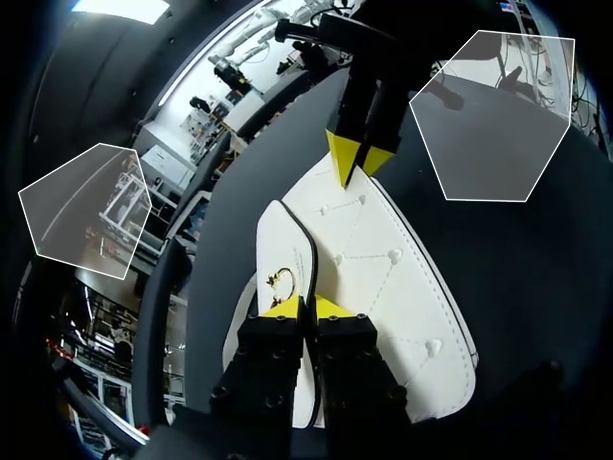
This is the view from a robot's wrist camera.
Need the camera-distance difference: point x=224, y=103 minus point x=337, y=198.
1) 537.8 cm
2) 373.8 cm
2
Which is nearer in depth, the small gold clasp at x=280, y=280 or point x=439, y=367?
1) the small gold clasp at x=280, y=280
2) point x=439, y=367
2
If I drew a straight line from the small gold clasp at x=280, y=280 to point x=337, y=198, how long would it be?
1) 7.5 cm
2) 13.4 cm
1
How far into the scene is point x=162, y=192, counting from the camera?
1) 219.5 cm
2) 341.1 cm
2
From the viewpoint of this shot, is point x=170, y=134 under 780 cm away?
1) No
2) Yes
2
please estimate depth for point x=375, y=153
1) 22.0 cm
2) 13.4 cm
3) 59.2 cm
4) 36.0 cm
2
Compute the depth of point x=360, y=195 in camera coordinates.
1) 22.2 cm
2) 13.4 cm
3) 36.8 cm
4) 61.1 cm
2
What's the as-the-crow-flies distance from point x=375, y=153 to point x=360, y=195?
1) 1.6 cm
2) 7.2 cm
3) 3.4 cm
3
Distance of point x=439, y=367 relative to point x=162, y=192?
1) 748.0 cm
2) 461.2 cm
2
